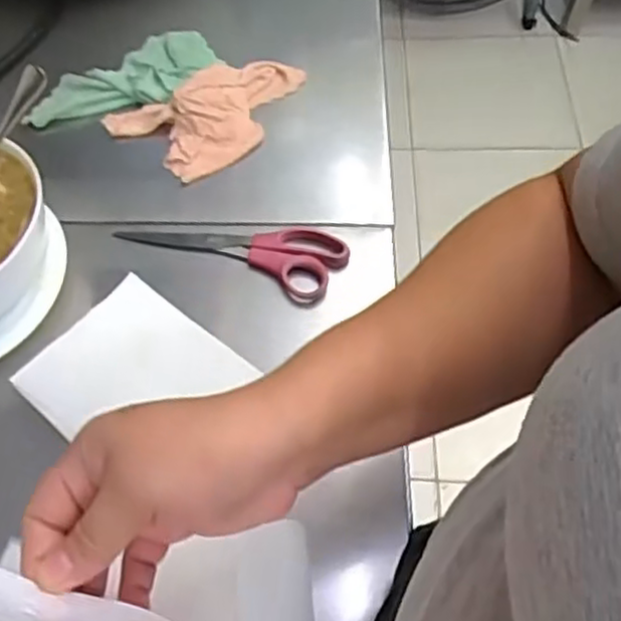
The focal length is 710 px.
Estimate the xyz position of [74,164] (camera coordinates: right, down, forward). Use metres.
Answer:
(-0.217, -0.134, 0.628)

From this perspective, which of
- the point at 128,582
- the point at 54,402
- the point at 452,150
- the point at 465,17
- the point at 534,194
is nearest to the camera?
the point at 128,582

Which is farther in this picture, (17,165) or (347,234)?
(347,234)

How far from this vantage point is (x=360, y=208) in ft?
2.030

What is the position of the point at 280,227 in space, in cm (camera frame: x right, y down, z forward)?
(-2.6, -7.2, 60.8)

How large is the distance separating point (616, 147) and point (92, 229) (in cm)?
43.3

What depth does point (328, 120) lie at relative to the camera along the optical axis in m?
0.680

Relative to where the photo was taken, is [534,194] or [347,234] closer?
[534,194]

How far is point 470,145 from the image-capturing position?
1700 millimetres

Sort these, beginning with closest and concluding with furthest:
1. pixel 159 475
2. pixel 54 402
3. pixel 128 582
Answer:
pixel 159 475 < pixel 128 582 < pixel 54 402

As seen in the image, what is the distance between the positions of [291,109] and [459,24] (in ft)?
4.939

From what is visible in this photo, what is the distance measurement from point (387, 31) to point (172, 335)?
1.626 meters

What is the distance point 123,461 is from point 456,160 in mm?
1516

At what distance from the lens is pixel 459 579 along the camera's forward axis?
30.0cm

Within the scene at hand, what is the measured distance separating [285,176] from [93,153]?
0.604ft

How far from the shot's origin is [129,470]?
10.94 inches

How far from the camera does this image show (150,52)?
0.682m

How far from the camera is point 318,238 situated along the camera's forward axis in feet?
1.975

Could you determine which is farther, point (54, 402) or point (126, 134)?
point (126, 134)

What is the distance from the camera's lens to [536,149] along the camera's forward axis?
5.493 feet

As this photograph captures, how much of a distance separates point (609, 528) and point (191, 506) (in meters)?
0.157

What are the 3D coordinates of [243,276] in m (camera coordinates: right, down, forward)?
(-0.056, -0.028, 0.587)

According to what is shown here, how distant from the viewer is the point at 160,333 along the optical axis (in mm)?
552
